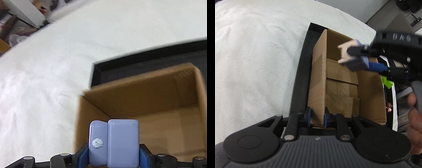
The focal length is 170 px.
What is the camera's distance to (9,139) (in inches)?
15.45

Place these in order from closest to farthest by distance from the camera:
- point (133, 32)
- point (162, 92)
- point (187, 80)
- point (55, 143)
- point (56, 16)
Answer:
point (187, 80), point (162, 92), point (55, 143), point (133, 32), point (56, 16)

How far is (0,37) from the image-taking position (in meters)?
1.107

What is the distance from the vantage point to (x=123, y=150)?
0.366ft

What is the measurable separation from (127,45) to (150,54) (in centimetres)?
8.1

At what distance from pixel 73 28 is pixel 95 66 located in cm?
23.2

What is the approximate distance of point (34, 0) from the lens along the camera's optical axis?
90.29 inches

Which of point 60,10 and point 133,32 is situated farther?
point 60,10

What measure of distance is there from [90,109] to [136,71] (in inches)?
4.97

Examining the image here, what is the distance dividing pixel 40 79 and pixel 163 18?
13.35 inches

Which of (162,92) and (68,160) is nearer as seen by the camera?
(68,160)

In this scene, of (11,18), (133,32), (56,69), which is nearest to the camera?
(133,32)

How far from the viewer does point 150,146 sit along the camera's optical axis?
21.0cm

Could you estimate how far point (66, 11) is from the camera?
149.6 cm

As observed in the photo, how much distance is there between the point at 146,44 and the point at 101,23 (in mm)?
164

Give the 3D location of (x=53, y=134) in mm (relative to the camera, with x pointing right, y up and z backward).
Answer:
(-98, -96, -316)

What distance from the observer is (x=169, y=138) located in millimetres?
203

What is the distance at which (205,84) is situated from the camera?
225 mm

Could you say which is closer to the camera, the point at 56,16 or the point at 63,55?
the point at 63,55

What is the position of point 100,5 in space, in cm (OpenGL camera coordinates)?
(-1.3, 24.1, -48.6)

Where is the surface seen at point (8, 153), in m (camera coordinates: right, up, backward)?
(-0.252, -0.169, -0.370)

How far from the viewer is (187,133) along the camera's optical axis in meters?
0.194

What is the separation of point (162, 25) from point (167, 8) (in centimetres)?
6.2
